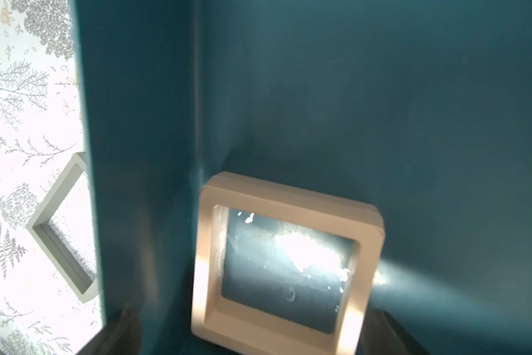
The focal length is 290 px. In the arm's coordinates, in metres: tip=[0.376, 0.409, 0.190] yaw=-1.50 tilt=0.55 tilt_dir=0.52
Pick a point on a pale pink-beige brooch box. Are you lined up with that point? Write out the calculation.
Pale pink-beige brooch box: pixel (284, 283)
Where the gripper would land: (273, 284)
Gap right in the picture: about 0.005 m
Gap up in the picture: about 0.001 m
Picture right, in the arm's axes = (cos(yaw), sin(yaw)) = (cos(-1.50), sin(-1.50)) = (0.071, -0.997)
Picture up, in the arm's axes = (-sin(yaw), cos(yaw)) = (0.997, 0.071)
Move = gap right * picture right + gap up * picture up = 0.005 * (0.071, -0.997) + 0.001 * (0.997, 0.071) = (0.001, -0.005) m
Goal = tip + move = (0.376, 0.409) + (0.001, -0.005) = (0.377, 0.404) m
Length of the move = sqrt(0.001^2 + (-0.005)^2) = 0.005 m
Lined up (within 0.02 m)? 0.005 < 0.02, so yes
